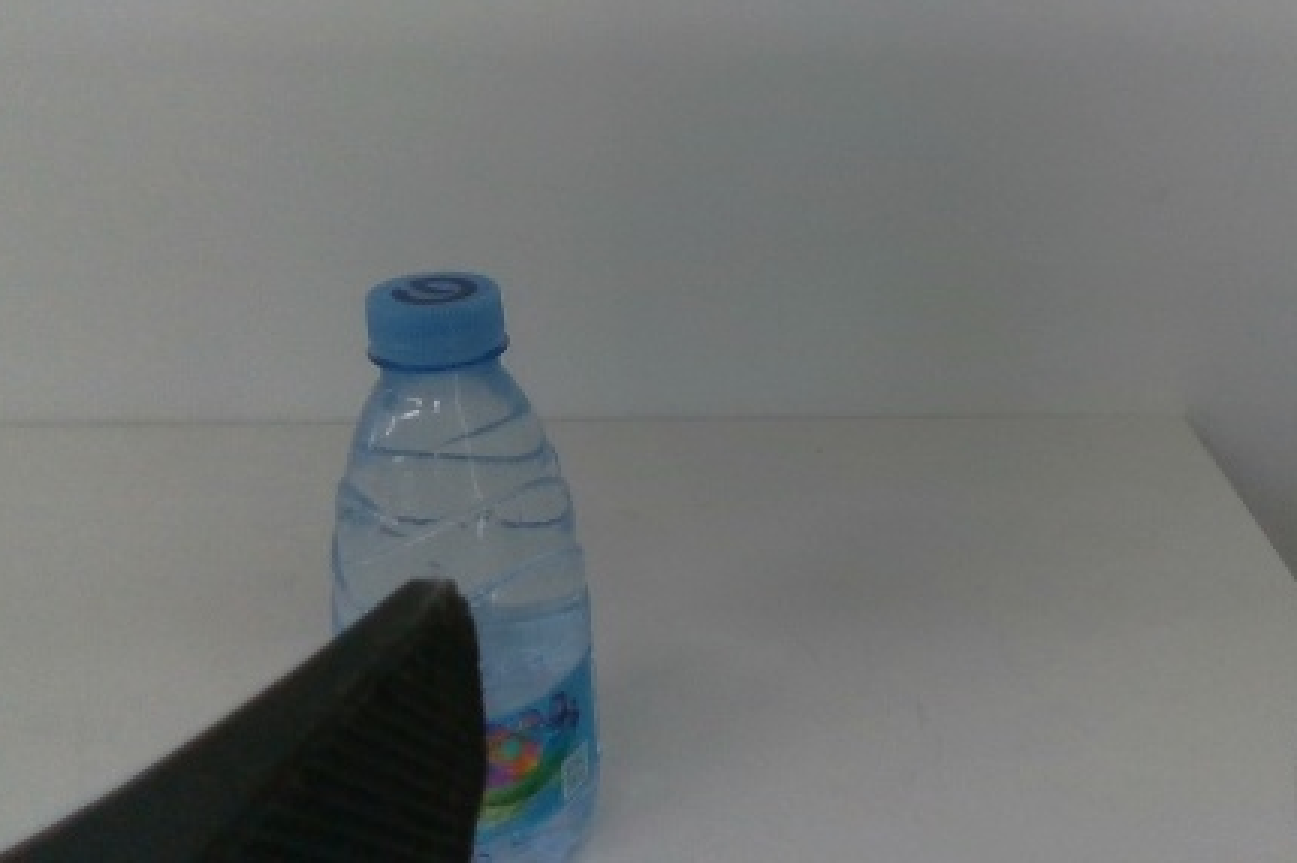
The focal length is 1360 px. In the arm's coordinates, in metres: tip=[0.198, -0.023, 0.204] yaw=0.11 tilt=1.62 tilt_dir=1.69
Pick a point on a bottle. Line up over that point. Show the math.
Bottle: at (453, 496)
Going straight down, the gripper lands: below the image
Error right in the image ≈ -0.095 m
Error up in the image ≈ 0.190 m
Image right, in the arm's axes = (cos(yaw), sin(yaw)) = (cos(0.11), sin(0.11)) = (0.994, 0.110)
Image up, in the arm's axes = (-sin(yaw), cos(yaw)) = (-0.110, 0.994)
Move = error right × image right + error up × image up = -0.095 × (0.994, 0.110) + 0.190 × (-0.110, 0.994) = (-0.115, 0.178) m
Goal = tip + move = (0.198, -0.023) + (-0.115, 0.178) = (0.083, 0.155) m
Distance to move = √((-0.115)² + 0.178²) = 0.212 m
Already lined up (within 0.02 m)? 0.212 ≥ 0.02, so no
